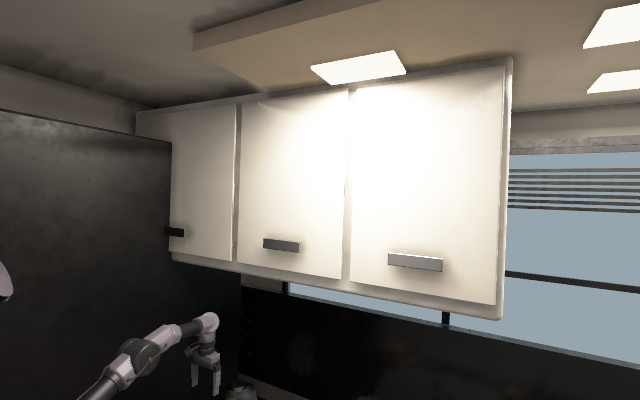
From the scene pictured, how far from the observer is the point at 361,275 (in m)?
1.026

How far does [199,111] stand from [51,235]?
71.9cm

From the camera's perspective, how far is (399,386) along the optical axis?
1655 millimetres

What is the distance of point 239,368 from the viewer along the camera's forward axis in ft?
7.117

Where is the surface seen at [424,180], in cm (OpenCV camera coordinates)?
(31.4, -5.9, 93.6)

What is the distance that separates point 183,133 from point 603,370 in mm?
2057

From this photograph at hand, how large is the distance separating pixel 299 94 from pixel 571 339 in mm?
1661

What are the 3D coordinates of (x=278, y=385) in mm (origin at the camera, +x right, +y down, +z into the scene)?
(-269, 1201, 2016)

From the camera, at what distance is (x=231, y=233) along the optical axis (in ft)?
4.247

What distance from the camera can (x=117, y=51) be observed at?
1053mm

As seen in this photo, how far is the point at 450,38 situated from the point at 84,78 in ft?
4.712

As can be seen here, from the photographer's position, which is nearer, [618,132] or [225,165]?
[225,165]

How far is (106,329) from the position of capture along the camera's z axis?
124.0 cm

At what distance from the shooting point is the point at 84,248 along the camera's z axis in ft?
3.810

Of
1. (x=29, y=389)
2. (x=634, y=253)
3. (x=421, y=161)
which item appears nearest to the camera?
(x=421, y=161)

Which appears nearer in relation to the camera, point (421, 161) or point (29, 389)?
point (421, 161)

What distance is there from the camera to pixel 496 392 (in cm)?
144.7

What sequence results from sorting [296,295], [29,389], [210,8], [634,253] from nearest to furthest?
[210,8], [29,389], [634,253], [296,295]

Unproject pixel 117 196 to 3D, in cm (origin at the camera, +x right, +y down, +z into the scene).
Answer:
(-81.9, -1.4, 125.9)

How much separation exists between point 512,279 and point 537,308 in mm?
166

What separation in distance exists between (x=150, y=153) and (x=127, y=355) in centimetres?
82.2

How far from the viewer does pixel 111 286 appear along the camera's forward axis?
1251 millimetres

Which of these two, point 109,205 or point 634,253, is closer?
point 109,205
